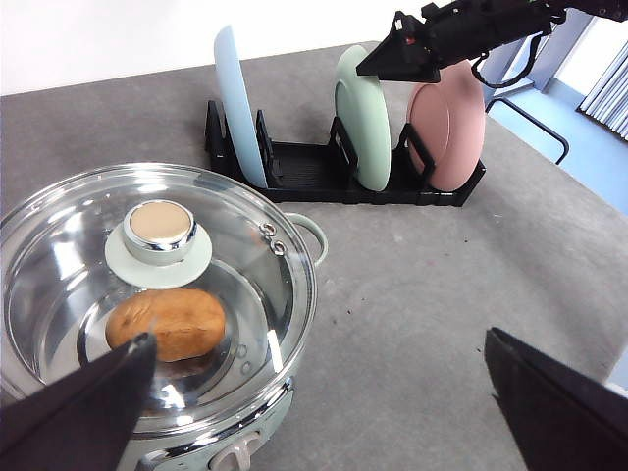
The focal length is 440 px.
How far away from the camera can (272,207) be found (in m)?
0.425

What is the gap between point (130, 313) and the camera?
35.9 cm

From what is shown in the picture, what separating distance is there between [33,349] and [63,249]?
8.1 cm

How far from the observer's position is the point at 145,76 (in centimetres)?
75.9

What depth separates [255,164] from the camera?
543 millimetres

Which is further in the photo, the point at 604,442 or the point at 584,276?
the point at 584,276

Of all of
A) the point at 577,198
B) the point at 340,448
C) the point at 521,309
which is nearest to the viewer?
the point at 340,448

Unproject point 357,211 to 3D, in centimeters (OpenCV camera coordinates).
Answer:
(4.6, -3.5, 66.7)

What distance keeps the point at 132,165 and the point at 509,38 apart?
1.299 feet

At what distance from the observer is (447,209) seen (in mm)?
728

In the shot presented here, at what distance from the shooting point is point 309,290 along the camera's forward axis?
1.219ft

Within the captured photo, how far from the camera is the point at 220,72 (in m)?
0.490

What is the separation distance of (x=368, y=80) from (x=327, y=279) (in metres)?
0.249

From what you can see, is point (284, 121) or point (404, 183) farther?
point (284, 121)

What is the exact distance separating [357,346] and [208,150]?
0.363m

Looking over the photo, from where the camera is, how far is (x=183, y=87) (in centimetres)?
76.4

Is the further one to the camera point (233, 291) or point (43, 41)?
point (43, 41)

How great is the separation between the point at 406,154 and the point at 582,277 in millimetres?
337

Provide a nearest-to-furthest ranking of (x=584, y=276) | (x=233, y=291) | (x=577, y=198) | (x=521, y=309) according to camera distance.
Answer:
(x=233, y=291), (x=521, y=309), (x=584, y=276), (x=577, y=198)

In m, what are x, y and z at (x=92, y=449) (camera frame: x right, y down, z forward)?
(-0.047, 0.043, 0.089)

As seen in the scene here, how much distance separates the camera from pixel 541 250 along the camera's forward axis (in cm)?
71.9

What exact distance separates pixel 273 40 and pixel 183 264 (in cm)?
72.8

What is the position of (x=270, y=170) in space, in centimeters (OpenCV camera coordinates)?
(-8.0, -9.1, 62.8)
